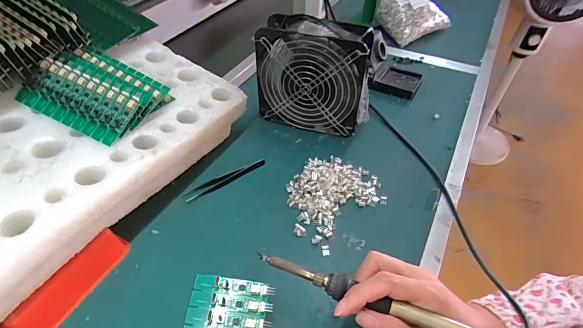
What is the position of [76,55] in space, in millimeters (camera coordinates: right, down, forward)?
(-262, -132, 417)

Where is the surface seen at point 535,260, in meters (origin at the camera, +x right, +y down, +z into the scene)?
(0.971, 0.386, 1.433)

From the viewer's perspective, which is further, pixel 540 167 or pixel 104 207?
pixel 540 167

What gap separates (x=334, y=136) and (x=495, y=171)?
130.3 centimetres

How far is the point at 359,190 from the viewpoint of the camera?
1.471 ft

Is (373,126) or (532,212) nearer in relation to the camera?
(373,126)

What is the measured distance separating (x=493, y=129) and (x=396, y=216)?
1541 mm

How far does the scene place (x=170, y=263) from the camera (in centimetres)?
37.4

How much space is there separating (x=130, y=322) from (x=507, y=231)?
1.505 meters

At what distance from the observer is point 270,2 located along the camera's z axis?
3.133ft

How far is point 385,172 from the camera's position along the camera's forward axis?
1.561 feet

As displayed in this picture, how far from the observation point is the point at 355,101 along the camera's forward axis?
489 millimetres

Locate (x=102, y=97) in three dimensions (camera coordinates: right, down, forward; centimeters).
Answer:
(-21.0, -7.3, 38.1)

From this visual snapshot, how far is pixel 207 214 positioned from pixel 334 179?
0.164 metres

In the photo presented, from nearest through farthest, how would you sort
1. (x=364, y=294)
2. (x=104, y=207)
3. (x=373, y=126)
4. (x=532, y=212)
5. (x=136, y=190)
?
(x=364, y=294), (x=104, y=207), (x=136, y=190), (x=373, y=126), (x=532, y=212)

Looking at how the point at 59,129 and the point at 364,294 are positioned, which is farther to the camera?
the point at 59,129

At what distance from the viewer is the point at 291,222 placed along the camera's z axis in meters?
0.415

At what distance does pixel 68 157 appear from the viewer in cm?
34.4

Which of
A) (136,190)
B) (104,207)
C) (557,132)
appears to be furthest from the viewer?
(557,132)

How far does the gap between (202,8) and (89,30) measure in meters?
0.360

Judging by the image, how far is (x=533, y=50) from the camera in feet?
4.358

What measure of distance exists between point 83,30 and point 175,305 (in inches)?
14.69

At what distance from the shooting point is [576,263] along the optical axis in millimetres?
1421
